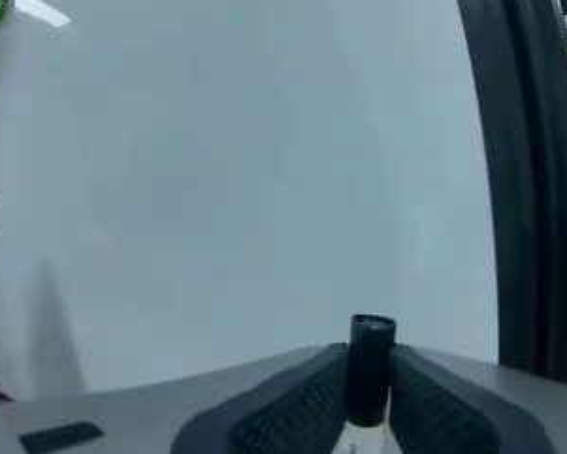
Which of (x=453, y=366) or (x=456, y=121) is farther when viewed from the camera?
(x=456, y=121)

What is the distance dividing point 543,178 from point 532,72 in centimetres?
4.4

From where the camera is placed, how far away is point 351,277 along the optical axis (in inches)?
5.13

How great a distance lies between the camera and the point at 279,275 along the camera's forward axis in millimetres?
141

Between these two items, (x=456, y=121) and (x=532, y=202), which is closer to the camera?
(x=532, y=202)

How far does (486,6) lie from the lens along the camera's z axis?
0.248 feet

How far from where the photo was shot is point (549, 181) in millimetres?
79

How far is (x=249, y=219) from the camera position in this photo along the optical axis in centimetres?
14.1

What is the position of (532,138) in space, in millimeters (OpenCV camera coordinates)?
(95, -34, 80)

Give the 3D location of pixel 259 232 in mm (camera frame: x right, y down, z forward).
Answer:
(-12, 3, 141)

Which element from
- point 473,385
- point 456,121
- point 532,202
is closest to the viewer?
point 473,385

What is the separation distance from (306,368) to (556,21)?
0.158 meters

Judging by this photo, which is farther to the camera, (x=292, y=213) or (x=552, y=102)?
(x=292, y=213)

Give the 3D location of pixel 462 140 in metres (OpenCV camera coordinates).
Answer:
(0.078, -0.039, 0.106)

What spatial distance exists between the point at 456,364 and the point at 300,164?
0.104m

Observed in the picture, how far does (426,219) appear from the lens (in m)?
0.116

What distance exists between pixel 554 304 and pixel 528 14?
0.410 feet

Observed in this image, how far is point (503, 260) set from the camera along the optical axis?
0.100 metres

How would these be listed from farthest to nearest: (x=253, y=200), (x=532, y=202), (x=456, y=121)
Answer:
1. (x=253, y=200)
2. (x=456, y=121)
3. (x=532, y=202)

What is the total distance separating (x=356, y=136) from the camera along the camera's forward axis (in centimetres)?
12.1

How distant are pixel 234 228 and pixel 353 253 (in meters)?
0.059

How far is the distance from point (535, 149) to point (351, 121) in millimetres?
81

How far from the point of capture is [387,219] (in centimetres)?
12.2
